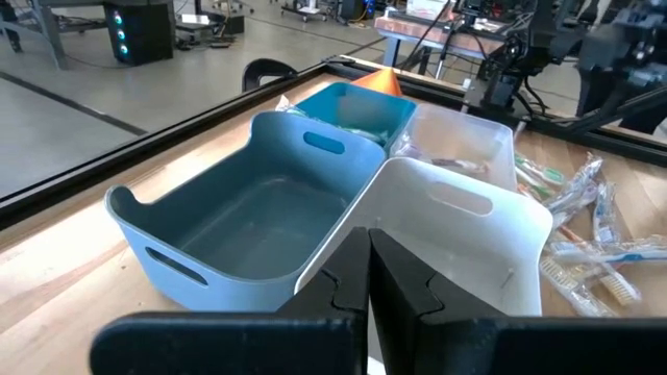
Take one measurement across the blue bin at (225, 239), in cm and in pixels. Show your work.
Real size ≈ 21.8 cm
Opposite edges: (146, 272), (384, 153)
Size in the image = √((384 - 146)² + (272 - 153)²) = 266 px
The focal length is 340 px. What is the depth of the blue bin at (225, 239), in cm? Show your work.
Distance = focal length · real size / size in the image = 340 · 21.8 / 266 = 27.9 cm
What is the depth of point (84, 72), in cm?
272.3
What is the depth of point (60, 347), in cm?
20.9
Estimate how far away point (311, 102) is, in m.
0.442
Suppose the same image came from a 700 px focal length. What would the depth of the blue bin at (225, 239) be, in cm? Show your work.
Distance = focal length · real size / size in the image = 700 · 21.8 / 266 = 57.4 cm
